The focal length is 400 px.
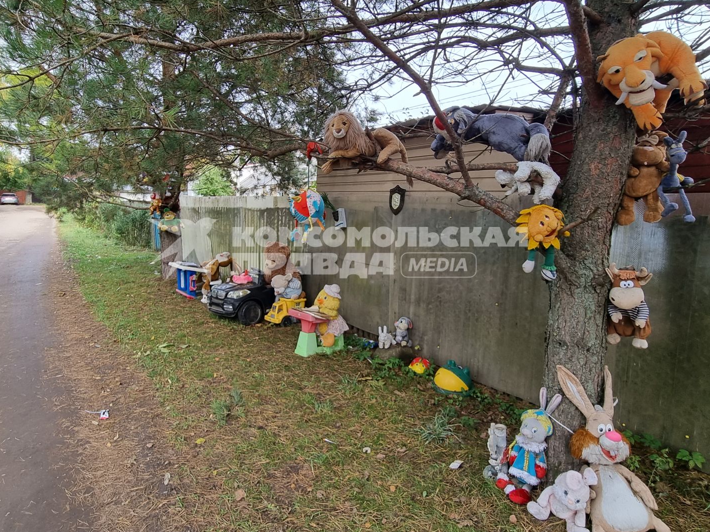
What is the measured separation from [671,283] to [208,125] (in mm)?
4485

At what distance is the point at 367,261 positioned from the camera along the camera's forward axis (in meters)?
5.61

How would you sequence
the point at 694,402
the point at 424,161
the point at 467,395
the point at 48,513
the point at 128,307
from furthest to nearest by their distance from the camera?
the point at 128,307, the point at 424,161, the point at 467,395, the point at 694,402, the point at 48,513

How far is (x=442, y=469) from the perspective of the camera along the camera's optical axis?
2.93 meters

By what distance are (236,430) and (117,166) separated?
3.44 m

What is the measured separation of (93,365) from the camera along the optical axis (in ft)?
15.0

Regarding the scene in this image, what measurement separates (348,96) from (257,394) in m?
3.29

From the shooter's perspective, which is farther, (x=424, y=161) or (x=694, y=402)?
(x=424, y=161)

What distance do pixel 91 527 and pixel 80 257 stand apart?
11.8 m

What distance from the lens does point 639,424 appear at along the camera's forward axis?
3193 millimetres

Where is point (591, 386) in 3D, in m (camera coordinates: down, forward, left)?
(0.72, 2.49, -1.41)

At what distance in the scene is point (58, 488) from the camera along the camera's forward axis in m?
2.65

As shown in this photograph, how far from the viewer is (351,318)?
593 centimetres

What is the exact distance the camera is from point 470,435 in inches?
133

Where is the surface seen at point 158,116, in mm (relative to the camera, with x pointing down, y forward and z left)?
(-1107, 2806, 1449)

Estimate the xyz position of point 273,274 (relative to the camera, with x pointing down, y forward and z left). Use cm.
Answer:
(13, 614, 128)

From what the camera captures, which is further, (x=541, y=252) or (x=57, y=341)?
(x=57, y=341)

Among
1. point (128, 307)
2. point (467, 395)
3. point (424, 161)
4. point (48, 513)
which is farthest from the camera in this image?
point (128, 307)

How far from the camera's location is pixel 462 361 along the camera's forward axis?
175 inches

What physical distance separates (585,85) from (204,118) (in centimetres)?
355

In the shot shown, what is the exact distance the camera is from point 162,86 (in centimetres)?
343

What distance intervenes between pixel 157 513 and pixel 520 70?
3.79 m
